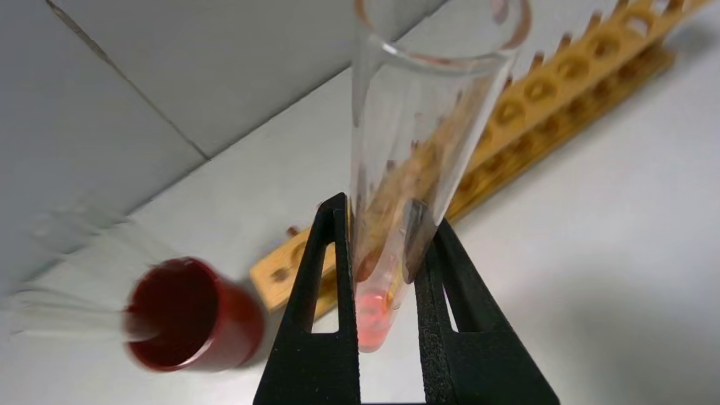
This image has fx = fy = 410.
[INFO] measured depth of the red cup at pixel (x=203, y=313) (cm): 34.3
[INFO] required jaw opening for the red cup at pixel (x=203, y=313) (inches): 3.9
